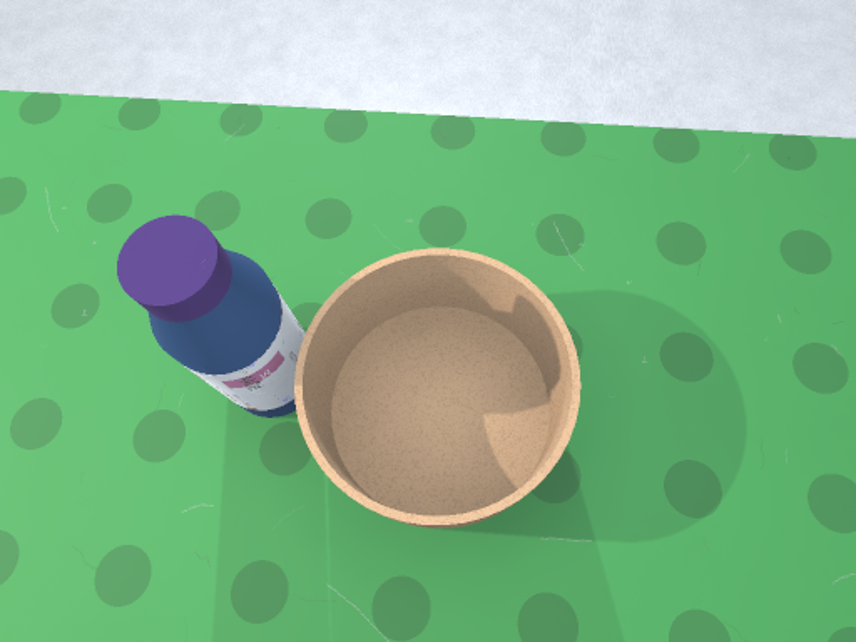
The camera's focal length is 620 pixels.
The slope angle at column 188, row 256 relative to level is 0 deg.
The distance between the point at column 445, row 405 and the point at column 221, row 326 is 4.5 inches.
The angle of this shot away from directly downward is 21 deg.
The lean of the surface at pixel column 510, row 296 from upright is 1 deg.
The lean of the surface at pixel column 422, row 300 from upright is 3 deg.
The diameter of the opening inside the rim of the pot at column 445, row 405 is 4.0 inches.
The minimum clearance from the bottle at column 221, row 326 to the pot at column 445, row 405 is 0.2 inches.
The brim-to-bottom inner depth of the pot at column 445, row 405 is 2.0 inches.
